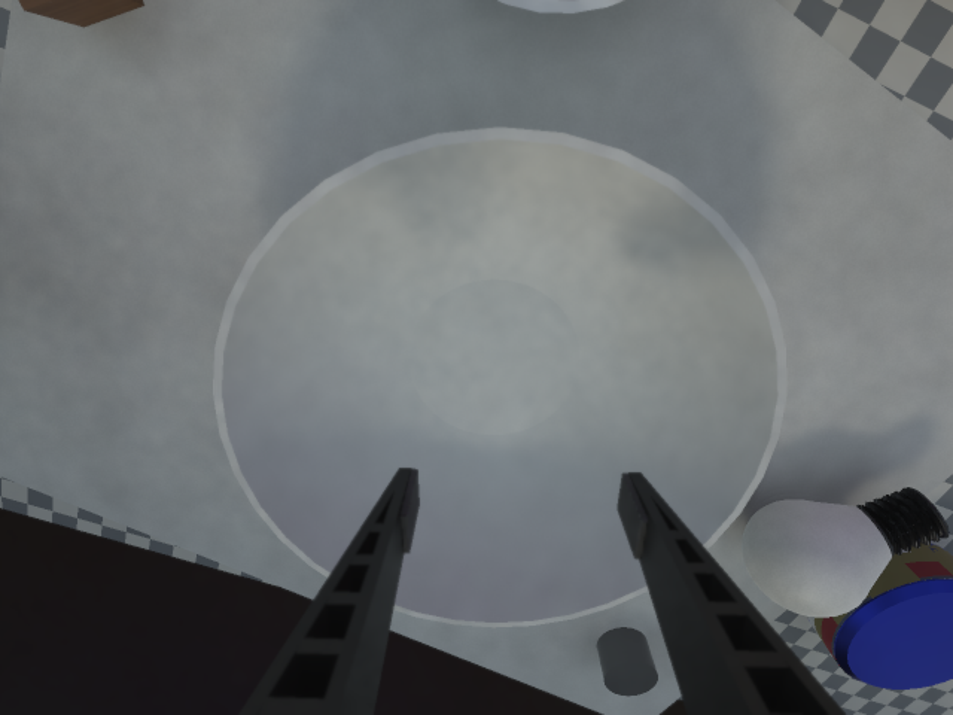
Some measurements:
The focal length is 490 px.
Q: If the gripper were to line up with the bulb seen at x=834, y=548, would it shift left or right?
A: right
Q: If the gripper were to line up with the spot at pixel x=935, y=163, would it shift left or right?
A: right
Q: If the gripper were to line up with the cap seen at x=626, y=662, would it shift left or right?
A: right
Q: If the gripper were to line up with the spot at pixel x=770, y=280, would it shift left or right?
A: right
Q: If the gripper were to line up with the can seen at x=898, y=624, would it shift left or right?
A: right
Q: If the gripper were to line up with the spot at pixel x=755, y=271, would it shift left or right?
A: right
